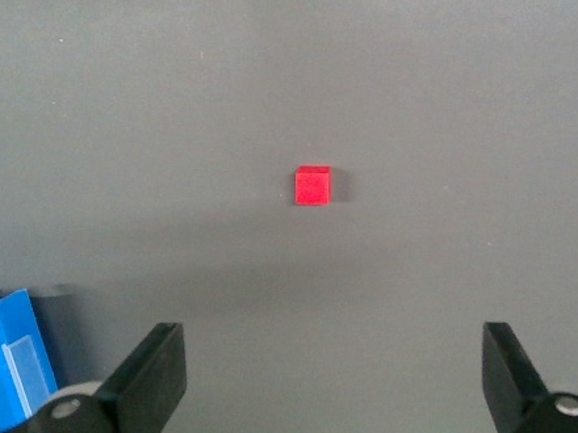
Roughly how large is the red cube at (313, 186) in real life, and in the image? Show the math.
Physical size ≈ 4.6 cm
Edges: (313, 165), (313, 205)
Apparent size = 205 − 165 = 40 px
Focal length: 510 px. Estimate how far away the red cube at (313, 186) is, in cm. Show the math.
Distance = focal length × physical size / apparent size = 510 × 4.6 / 40 = 58.6 cm
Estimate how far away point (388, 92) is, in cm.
56.6
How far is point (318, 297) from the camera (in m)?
0.614
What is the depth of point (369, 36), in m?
0.554
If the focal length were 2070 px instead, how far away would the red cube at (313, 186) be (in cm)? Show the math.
Distance = focal length × physical size / apparent size = 2070 × 4.6 / 40 = 238.1 cm
